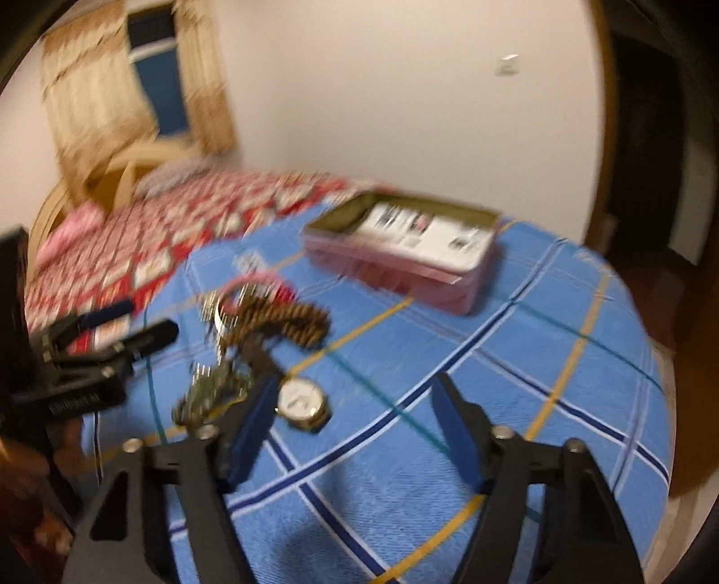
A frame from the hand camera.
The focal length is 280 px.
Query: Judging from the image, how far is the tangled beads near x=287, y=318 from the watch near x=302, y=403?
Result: roughly 76 mm
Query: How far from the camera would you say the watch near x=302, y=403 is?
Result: roughly 171 mm
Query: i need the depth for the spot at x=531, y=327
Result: roughly 202 mm
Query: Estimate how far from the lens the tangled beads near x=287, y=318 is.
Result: roughly 221 mm
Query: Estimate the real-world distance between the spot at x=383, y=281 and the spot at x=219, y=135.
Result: roughly 2237 mm
